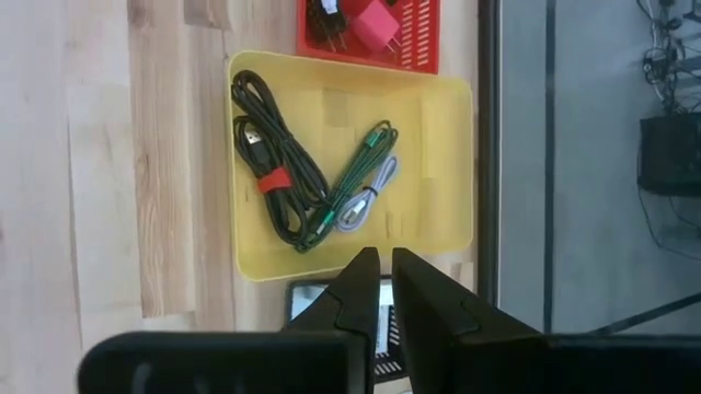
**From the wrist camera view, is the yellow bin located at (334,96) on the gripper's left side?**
yes

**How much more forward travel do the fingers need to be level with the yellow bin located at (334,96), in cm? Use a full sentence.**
Counting only the direction the gripper points, the yellow bin located at (334,96) is ahead of the jaw tips by 30.1 centimeters.

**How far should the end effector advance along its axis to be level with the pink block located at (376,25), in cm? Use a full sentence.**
The axial distance from the jaws to the pink block located at (376,25) is 31.1 centimeters.

